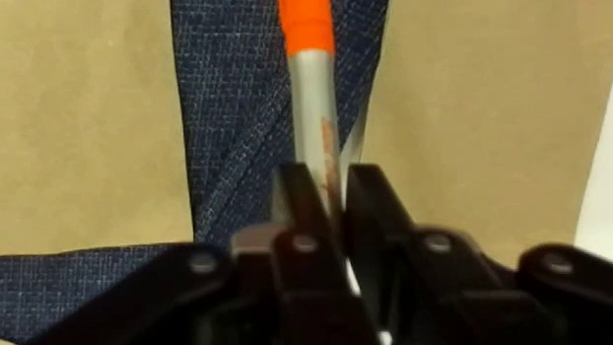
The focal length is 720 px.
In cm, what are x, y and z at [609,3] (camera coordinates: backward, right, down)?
(-32.8, 12.7, -7.2)

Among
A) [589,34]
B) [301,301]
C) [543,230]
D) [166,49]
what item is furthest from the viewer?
[543,230]

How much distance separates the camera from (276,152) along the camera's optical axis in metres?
0.330

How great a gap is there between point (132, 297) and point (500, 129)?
0.846 feet

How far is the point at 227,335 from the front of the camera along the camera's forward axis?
122 millimetres

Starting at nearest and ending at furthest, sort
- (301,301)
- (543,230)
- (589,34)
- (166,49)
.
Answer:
(301,301)
(166,49)
(589,34)
(543,230)

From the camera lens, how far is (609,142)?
357mm

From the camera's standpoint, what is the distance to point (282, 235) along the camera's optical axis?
0.134 m

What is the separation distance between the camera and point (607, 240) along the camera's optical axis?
377mm

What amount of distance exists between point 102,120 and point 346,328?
0.237 metres

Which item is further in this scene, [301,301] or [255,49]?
[255,49]

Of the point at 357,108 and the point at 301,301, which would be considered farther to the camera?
the point at 357,108

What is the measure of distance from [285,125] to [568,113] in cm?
12.5

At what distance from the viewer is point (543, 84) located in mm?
335

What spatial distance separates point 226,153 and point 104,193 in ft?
0.193

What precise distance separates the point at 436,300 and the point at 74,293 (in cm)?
26.6

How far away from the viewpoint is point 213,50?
312 millimetres

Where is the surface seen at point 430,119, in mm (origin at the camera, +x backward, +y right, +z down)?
(-331, 53, -24)

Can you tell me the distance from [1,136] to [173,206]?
0.276ft

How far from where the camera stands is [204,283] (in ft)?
0.376

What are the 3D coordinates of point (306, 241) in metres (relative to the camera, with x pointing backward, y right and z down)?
(-0.130, 0.000, 0.012)

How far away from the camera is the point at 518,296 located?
11.1 cm

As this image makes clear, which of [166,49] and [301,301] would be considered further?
[166,49]
